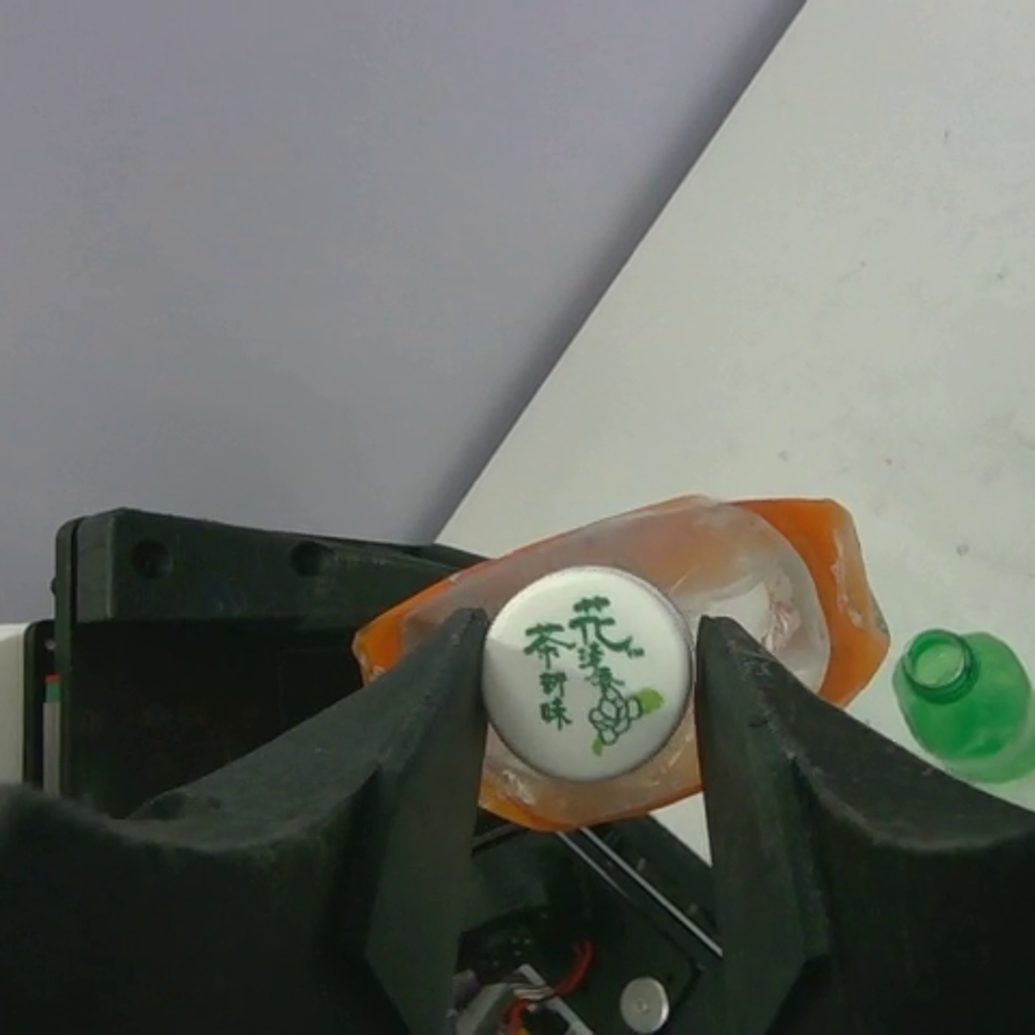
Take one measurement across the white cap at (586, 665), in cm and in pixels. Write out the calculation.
True size ≈ 3.0 cm
Endpoints: (586, 568), (586, 781)
Size in pixels = 781 - 568 = 213 px
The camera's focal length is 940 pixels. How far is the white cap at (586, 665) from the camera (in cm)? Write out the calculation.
Depth = focal length * true size / size in pixels = 940 * 3.0 / 213 = 13.2 cm
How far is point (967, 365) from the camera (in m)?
0.598
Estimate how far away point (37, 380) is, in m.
0.511
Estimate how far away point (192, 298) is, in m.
0.553
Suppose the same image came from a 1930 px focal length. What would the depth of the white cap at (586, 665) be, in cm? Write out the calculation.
Depth = focal length * true size / size in pixels = 1930 * 3.0 / 213 = 27.2 cm
